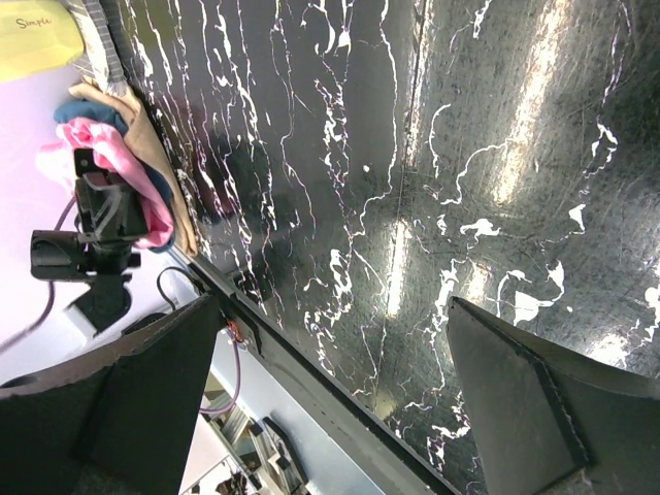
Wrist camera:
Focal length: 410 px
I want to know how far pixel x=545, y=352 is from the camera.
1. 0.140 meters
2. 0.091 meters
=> 2
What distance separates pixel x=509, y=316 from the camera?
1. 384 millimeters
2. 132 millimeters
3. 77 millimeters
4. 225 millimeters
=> 4
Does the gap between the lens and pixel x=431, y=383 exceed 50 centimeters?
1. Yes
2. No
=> 2
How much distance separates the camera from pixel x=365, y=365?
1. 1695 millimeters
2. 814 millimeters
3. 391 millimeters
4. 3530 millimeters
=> 3
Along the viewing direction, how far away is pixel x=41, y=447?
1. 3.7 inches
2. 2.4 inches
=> 2
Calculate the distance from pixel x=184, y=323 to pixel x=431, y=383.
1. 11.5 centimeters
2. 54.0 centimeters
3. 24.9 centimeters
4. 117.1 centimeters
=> 3
